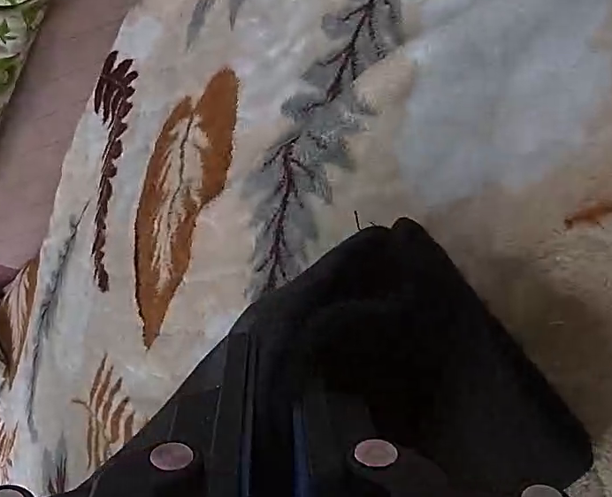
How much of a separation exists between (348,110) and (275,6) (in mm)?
104

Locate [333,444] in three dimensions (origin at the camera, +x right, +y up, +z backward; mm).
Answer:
(5, -33, -88)

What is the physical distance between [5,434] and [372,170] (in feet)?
1.942

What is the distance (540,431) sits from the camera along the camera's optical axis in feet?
0.403

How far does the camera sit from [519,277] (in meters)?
0.149

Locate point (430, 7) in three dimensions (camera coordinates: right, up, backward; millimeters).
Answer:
(49, 91, -190)

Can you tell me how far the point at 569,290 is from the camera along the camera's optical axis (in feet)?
0.445

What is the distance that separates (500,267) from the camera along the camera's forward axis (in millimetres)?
154

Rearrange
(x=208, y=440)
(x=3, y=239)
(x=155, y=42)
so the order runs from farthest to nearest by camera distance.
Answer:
1. (x=3, y=239)
2. (x=155, y=42)
3. (x=208, y=440)

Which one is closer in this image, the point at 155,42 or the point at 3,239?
the point at 155,42

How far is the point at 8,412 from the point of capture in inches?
22.31

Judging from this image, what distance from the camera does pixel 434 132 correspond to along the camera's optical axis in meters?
0.181

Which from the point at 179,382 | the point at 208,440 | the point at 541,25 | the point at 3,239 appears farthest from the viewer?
the point at 3,239

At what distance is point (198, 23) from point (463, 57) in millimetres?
239

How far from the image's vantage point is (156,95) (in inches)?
15.08

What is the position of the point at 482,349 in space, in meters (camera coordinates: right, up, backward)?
(0.047, -0.027, -0.138)

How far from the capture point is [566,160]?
14.1cm

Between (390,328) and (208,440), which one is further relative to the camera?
(390,328)

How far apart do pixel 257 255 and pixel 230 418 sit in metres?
0.163

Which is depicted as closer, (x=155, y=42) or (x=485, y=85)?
(x=485, y=85)

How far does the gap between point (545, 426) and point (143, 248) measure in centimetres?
28.2

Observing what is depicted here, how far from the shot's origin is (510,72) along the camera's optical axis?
0.160 m

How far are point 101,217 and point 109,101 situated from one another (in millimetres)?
119
